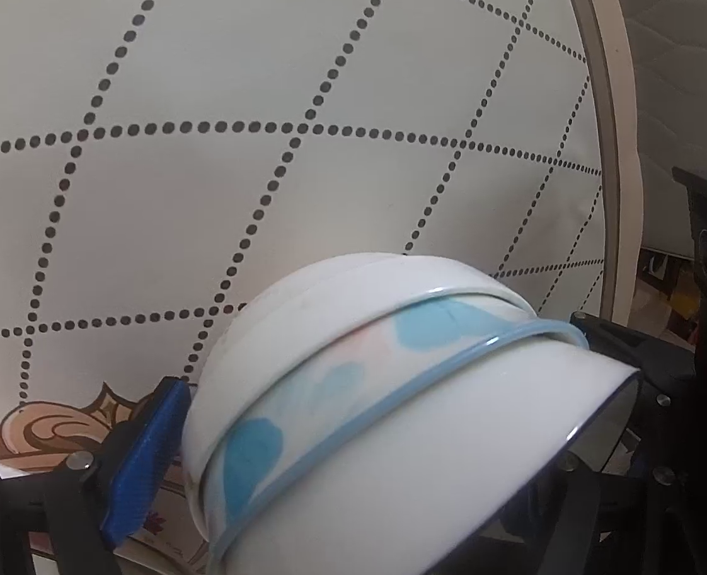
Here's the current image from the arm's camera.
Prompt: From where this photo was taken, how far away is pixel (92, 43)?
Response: 6.1 cm

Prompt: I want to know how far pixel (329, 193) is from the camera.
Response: 10.7 cm

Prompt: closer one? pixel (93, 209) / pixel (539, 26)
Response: pixel (93, 209)

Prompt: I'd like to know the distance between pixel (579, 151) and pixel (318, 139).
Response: 13.1 cm

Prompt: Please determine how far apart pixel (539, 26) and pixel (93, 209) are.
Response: 16.6 cm

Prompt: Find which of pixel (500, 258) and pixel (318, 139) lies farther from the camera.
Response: pixel (500, 258)

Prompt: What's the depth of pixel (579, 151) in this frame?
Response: 15.2 cm

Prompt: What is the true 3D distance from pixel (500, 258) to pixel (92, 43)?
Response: 16.0 cm

